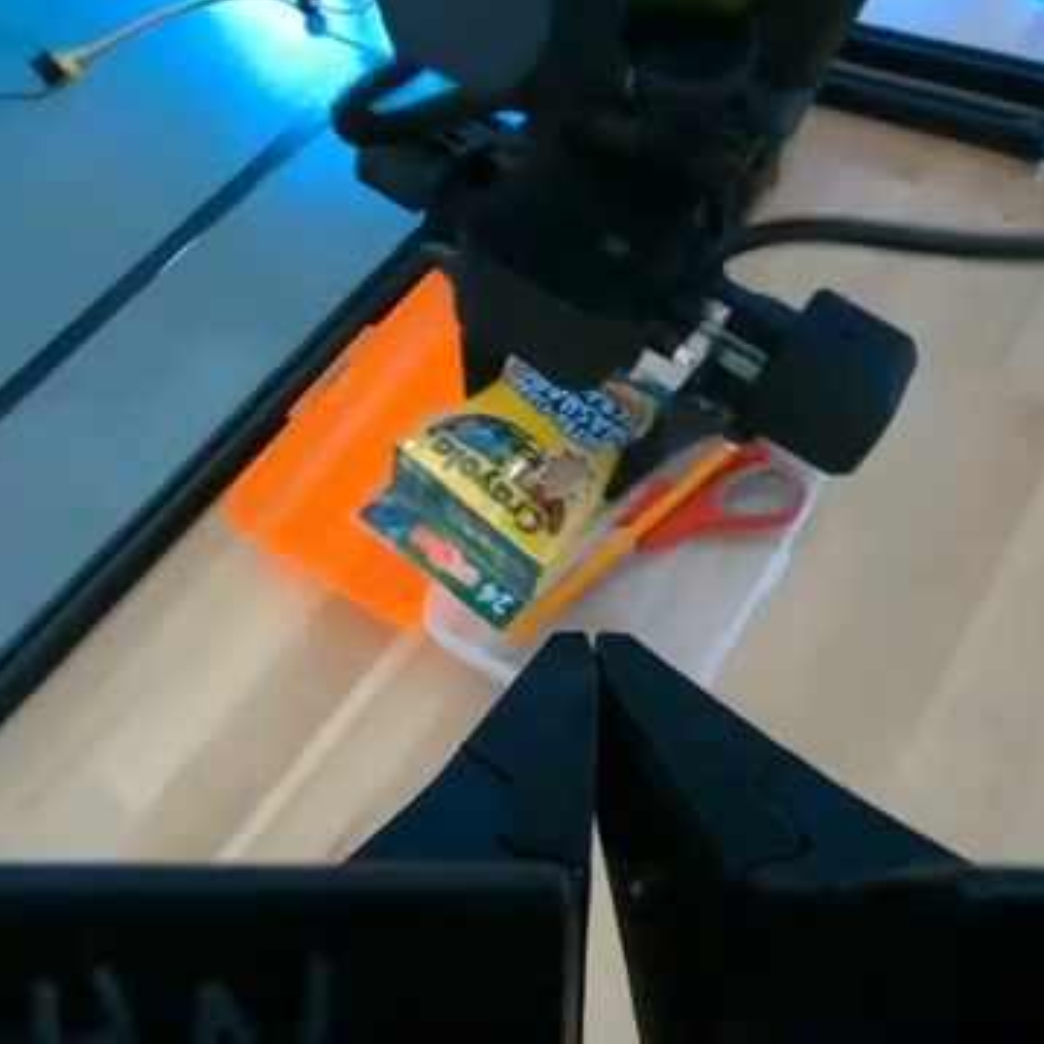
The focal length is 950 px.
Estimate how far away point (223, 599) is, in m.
0.510
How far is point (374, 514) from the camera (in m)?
0.355
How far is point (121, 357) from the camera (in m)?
1.887
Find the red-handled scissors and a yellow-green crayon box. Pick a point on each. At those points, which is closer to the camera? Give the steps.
Red-handled scissors: at (753, 500), depth ~ 48.9 cm
Yellow-green crayon box: at (485, 508), depth ~ 32.9 cm
Depths: 32.9 < 48.9
Closer to the camera: yellow-green crayon box
